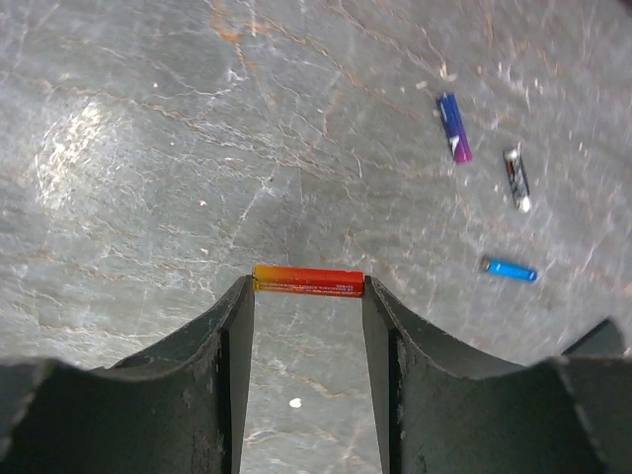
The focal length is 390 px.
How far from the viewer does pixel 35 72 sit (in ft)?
0.58

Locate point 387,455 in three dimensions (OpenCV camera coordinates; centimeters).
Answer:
(1.9, 5.8, 10.1)

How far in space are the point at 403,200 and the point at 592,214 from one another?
6.41 inches

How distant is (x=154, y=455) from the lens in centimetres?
5.9

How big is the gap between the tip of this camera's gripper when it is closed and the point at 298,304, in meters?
0.09

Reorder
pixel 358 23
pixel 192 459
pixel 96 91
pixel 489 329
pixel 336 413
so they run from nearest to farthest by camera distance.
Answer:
pixel 192 459, pixel 96 91, pixel 358 23, pixel 336 413, pixel 489 329

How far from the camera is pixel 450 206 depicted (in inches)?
9.94

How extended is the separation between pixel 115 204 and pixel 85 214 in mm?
15

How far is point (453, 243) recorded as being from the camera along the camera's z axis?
0.26 m

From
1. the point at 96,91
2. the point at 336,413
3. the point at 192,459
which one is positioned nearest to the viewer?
the point at 192,459

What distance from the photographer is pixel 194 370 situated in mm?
69

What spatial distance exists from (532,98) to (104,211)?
27.4 centimetres

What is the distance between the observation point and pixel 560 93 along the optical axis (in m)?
0.27

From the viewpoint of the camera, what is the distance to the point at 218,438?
0.284 ft

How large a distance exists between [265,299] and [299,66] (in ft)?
0.43

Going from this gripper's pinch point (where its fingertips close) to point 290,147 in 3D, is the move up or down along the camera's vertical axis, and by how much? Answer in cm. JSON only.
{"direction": "up", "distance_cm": 6.9}

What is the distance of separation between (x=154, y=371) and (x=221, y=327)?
0.03 m

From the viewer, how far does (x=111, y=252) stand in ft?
0.65

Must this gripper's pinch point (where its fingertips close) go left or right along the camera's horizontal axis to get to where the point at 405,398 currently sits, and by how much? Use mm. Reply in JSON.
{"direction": "right", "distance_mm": 22}

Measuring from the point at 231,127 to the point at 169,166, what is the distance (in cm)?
3.8

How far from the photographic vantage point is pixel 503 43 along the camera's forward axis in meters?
0.24

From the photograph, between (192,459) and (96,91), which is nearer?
(192,459)

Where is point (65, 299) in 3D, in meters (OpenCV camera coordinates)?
(-0.127, 0.032, 0.195)

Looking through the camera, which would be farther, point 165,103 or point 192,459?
point 165,103

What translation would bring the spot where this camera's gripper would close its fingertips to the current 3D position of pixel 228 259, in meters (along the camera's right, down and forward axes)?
(-0.046, -0.006, 0.067)

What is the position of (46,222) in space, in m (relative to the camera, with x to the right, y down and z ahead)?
(-0.131, -0.007, 0.187)

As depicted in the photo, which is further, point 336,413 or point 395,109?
point 336,413
